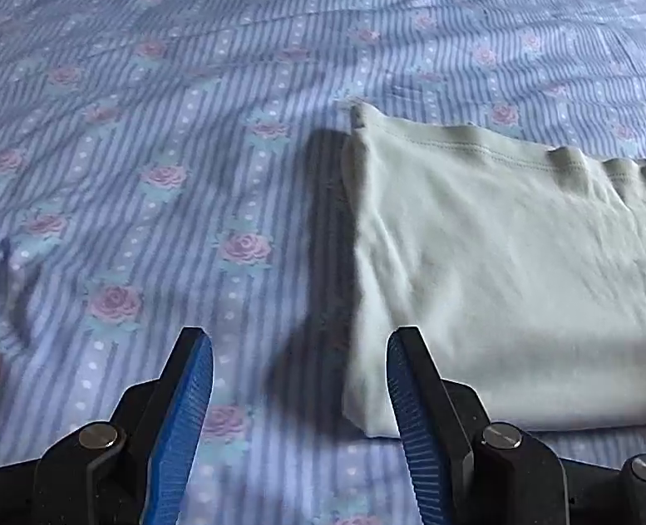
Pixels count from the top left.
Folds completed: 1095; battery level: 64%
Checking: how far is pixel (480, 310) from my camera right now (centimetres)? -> Roughly 22.1cm from the viewpoint.
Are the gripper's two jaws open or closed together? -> The gripper's two jaws are open, with a gap between them.
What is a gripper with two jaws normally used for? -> It is normally used for grasping and picking up objects.
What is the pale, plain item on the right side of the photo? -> It is a piece of pale fabric that looks like a folded garment.
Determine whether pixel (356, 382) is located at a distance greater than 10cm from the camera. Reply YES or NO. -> YES.
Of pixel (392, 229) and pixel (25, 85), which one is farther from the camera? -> The more distant is pixel (25, 85).
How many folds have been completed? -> 1095 folds have been completed.
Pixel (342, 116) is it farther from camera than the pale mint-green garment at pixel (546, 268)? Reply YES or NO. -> YES.
